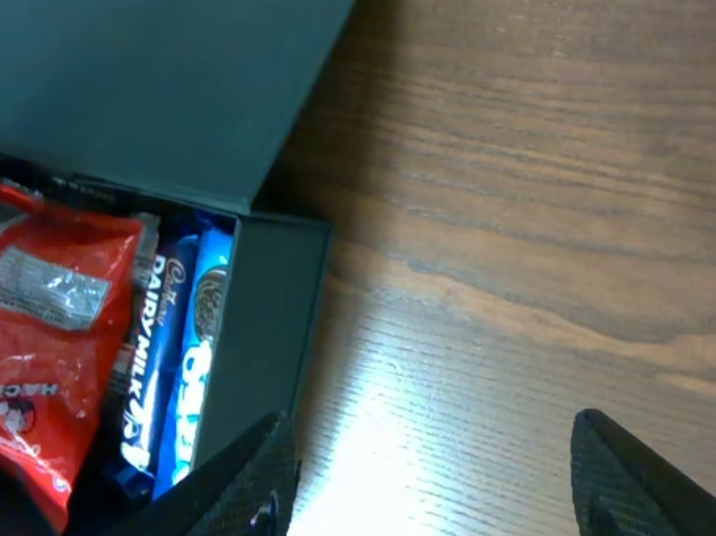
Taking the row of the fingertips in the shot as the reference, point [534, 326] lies above it.
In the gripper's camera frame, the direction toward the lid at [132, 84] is up.
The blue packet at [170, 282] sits 19.4 cm from the gripper's fingertips.
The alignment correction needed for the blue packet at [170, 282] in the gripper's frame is 12.3 cm left and 3.8 cm down.
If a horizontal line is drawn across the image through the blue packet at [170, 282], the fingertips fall below it.
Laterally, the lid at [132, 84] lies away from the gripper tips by 12.5 cm left.
